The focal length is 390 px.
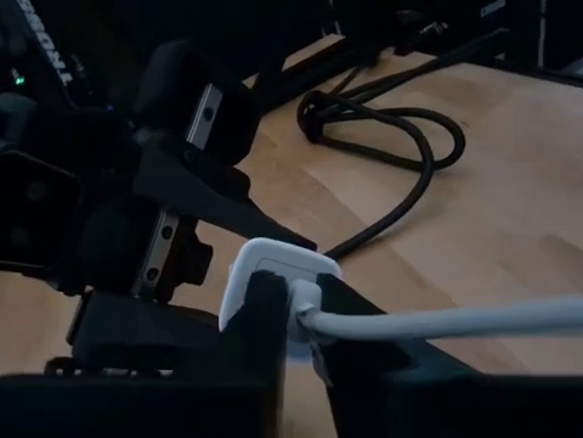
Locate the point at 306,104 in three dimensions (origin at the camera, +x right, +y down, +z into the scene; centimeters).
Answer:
(1.9, -15.2, 52.7)

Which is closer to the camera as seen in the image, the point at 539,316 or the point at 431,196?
the point at 539,316

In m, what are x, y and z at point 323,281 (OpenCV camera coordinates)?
(0.008, 0.016, 0.102)

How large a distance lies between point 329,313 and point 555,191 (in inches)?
12.45

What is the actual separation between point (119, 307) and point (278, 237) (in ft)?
0.252

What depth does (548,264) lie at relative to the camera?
0.918 feet

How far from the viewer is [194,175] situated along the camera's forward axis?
0.161 metres

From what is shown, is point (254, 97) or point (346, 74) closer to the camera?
point (254, 97)

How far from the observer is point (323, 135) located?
500 millimetres

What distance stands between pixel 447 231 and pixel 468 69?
11.50 inches

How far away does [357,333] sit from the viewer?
0.072 metres

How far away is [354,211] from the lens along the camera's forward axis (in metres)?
0.383

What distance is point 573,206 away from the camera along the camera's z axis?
1.014ft

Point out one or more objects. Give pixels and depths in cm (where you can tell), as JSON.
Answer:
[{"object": "thin white USB cable", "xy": [452, 319]}, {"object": "block", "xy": [248, 260], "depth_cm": 12.1}]

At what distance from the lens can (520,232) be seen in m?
0.306

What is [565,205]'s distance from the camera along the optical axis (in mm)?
312

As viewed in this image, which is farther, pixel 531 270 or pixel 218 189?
pixel 531 270

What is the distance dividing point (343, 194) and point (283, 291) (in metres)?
0.322
